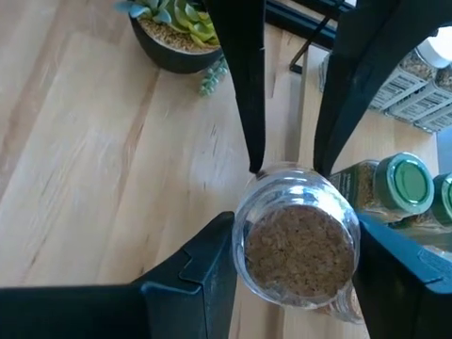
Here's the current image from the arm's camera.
**Question:** For a 80 mm opening, is the spice jar at pixel 297,231 narrow enough? True or false?
**Answer:** true

**Question:** I want to know how far the spice jar at pixel 297,231 is from the camera.
**Answer:** approx. 82 mm

